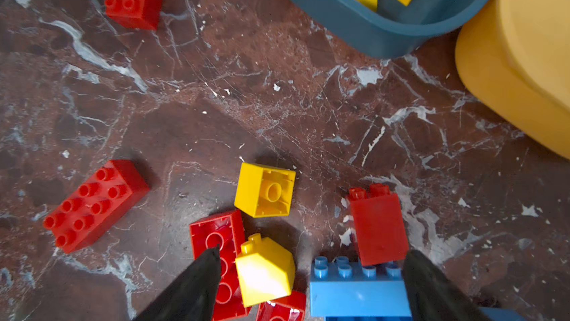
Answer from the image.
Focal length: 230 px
### Which side of the yellow sloped brick at (265, 270), right or left in the camera view, faces away from the long blue brick at (358, 290)?
Left

### If a pointer moved straight across the picture from left to right, would it pass the long blue brick at (358, 290) before the yellow sloped brick at (265, 270)?
No

